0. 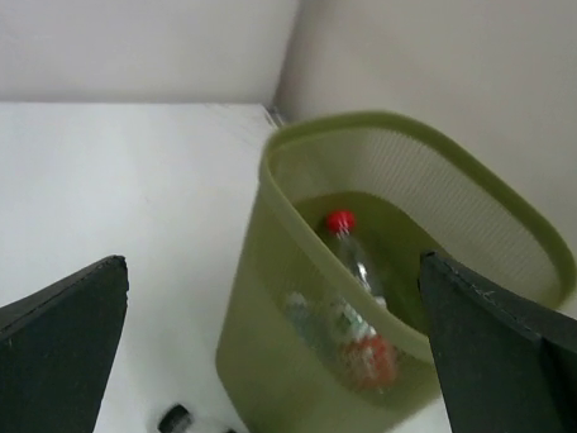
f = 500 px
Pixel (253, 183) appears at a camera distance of 83.4 centimeters.
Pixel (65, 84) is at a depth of 83.0 centimeters.
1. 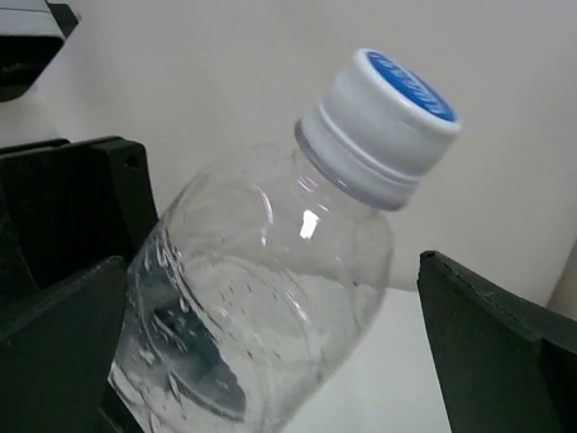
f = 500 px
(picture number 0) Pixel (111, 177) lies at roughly 74.1 centimeters from the camera.
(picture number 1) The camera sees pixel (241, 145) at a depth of 75.5 centimeters.
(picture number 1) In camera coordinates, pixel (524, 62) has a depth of 69.1 centimeters.
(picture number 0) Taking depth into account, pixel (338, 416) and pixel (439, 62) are 50.1 centimeters apart.
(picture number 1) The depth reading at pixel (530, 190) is 78.5 centimeters.
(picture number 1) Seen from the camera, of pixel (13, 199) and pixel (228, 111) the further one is pixel (228, 111).
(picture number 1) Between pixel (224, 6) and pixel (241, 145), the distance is 19.9 centimeters.
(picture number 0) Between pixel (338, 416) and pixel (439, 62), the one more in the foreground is pixel (338, 416).
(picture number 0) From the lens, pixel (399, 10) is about 75.3 centimeters away.
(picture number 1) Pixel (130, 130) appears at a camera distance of 74.3 centimeters.
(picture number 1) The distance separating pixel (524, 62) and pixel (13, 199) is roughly 70.0 centimeters.
